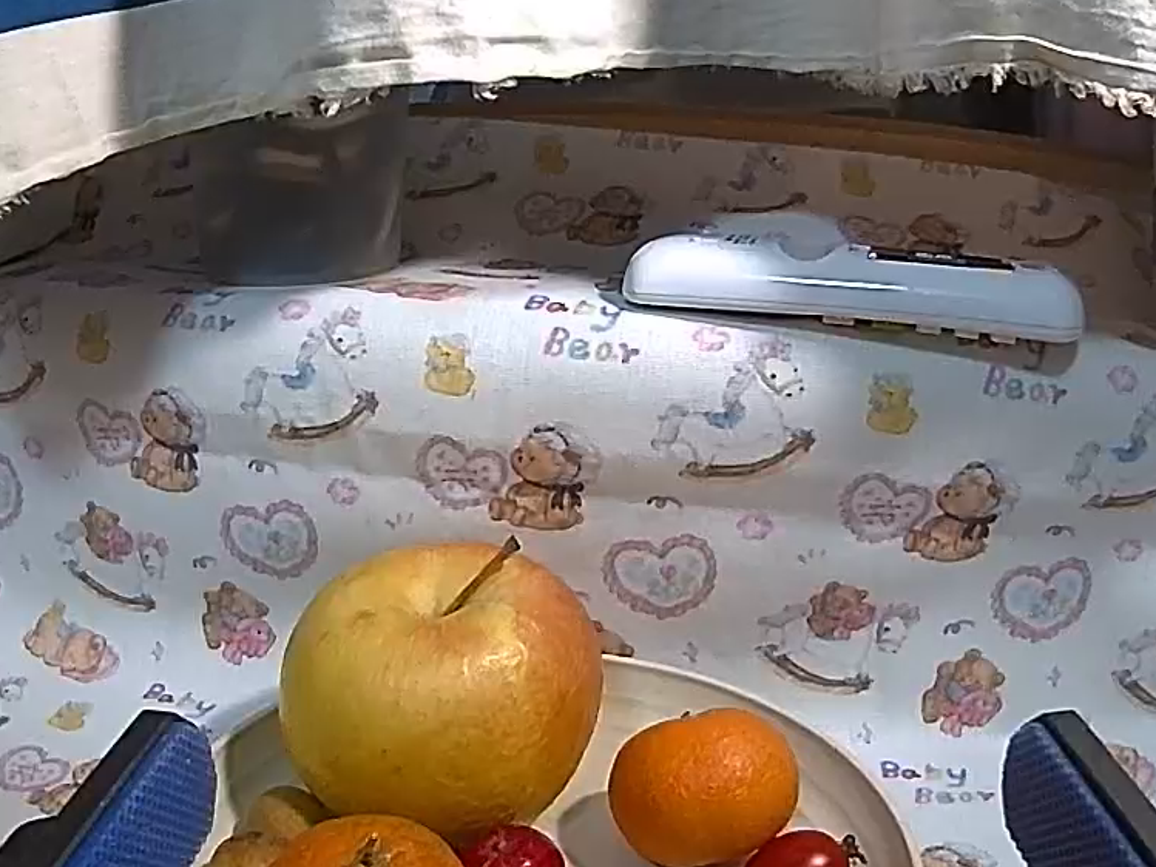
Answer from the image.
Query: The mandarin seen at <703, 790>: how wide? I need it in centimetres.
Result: Around 5.0 cm.
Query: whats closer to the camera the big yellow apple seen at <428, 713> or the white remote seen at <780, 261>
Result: The big yellow apple.
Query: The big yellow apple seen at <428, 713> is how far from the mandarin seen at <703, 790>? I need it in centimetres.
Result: Around 7.1 cm.
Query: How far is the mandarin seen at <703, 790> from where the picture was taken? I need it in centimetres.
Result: Around 22.5 cm.
